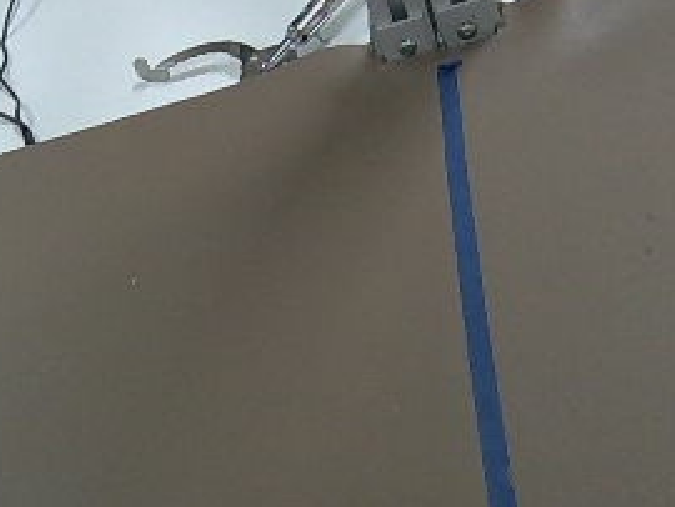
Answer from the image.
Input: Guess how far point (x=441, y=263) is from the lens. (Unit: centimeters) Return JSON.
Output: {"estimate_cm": 52}
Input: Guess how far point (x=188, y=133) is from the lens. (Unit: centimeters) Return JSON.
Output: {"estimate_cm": 67}
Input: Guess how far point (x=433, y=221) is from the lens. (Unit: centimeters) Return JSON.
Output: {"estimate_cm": 55}
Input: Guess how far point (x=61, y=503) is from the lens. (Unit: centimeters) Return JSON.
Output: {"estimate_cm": 49}
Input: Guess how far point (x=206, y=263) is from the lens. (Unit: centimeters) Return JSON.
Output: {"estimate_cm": 58}
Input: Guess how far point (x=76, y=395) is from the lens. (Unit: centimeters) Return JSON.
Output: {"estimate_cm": 54}
